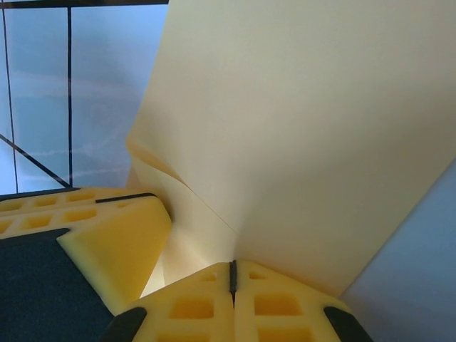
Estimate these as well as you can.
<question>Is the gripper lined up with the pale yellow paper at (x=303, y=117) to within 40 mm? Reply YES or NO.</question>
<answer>NO</answer>
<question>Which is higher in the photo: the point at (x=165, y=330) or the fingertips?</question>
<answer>the fingertips</answer>
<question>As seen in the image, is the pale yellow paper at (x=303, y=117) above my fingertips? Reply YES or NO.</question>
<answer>YES</answer>
